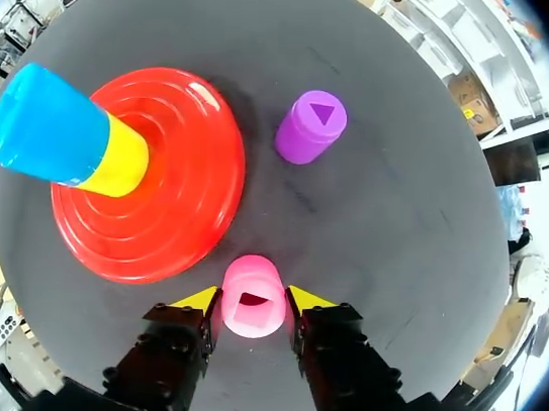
(1) Could you check which is nearer to the camera, the spot at x=139, y=260 or the spot at x=356, y=175?
(a) the spot at x=139, y=260
(b) the spot at x=356, y=175
Solution: (a) the spot at x=139, y=260
(2) Camera distance of the spot at x=250, y=264?
(a) 7.7 centimeters
(b) 13.0 centimeters
Solution: (b) 13.0 centimeters
(3) Could you figure out which of the spot at x=436, y=170 and the spot at x=259, y=299 is farther away?
(a) the spot at x=436, y=170
(b) the spot at x=259, y=299
Solution: (a) the spot at x=436, y=170
(4) From the viewpoint of this shot, is the spot at x=203, y=96 under 20 centimeters away?
(a) No
(b) Yes
Solution: (b) Yes
